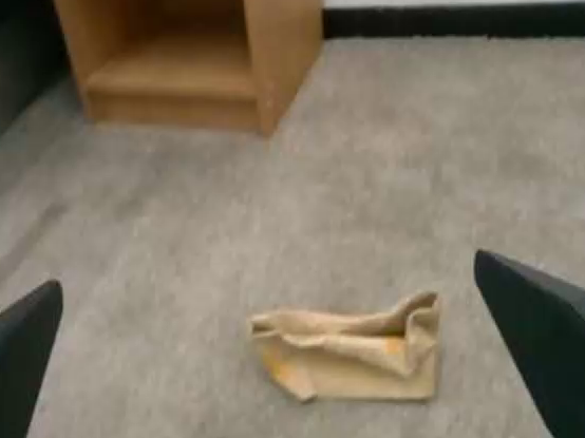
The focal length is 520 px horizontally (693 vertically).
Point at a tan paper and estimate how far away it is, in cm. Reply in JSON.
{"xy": [329, 356], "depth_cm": 52.5}
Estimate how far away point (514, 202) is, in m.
0.668
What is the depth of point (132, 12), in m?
1.125
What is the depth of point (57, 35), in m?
1.247
